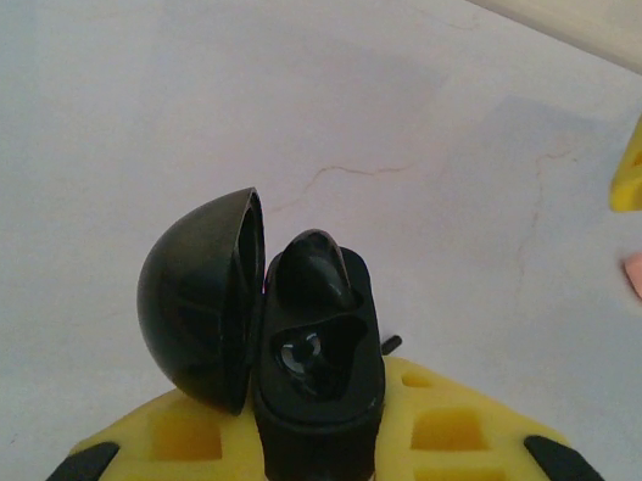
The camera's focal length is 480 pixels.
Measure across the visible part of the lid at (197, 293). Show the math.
Real span ≈ 2.1 cm
Edge pixels: (139, 285), (259, 303)
Span in the image = √((259 - 139)² + (303 - 285)²) = 121 px
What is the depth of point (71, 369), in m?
0.178
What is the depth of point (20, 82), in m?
0.234
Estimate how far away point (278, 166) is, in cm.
28.1
